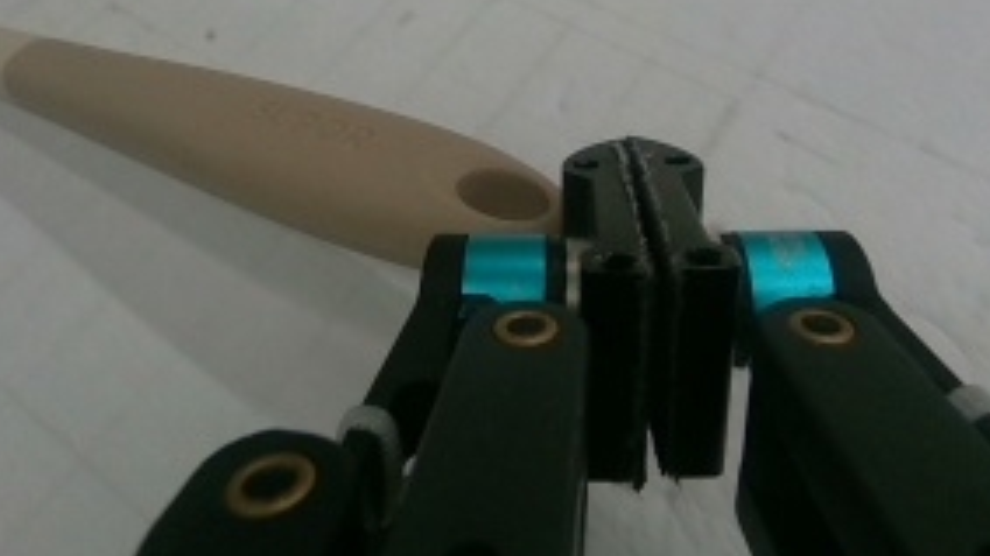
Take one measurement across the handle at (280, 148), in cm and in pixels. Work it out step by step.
Physical span ≈ 2.3 cm
Edge pixels: (263, 212), (297, 91)
Span in the image = √((297 - 263)² + (212 - 91)²) = 126 px
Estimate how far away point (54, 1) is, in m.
0.180
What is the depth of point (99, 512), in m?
0.120
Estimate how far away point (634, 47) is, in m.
0.160
